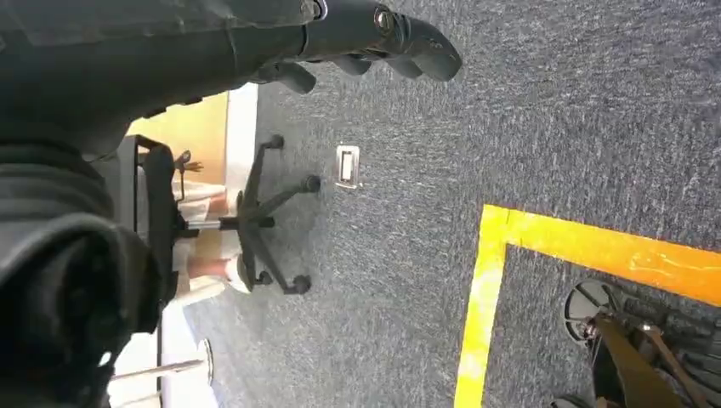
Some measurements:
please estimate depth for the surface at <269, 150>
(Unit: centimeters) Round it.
81cm
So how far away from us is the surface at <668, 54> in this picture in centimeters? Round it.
30cm
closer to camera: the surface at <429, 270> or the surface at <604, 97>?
the surface at <604, 97>
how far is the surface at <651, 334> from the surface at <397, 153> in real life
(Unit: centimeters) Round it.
35cm
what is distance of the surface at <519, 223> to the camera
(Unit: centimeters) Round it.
40cm
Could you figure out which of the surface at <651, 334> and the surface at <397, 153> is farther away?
the surface at <397, 153>
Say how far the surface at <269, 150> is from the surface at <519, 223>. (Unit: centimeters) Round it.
58cm
